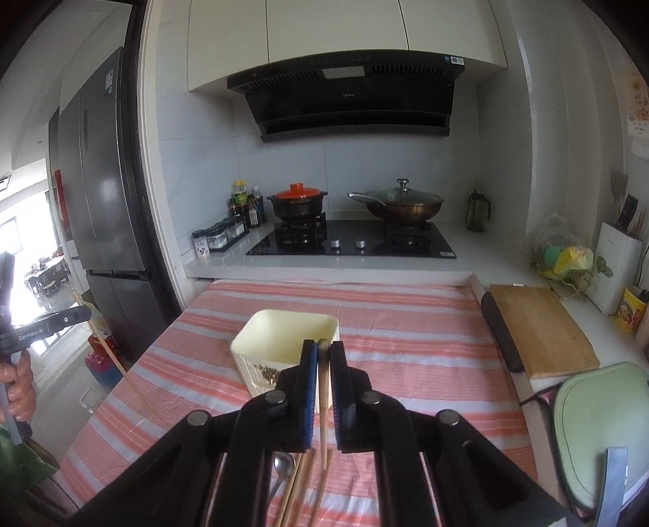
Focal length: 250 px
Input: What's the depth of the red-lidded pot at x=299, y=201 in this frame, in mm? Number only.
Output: 951
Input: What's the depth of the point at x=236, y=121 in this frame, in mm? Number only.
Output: 1172
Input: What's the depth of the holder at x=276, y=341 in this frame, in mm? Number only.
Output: 461
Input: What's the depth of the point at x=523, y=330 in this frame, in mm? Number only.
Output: 391
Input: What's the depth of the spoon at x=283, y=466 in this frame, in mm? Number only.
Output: 275
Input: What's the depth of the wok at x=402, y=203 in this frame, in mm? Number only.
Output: 815
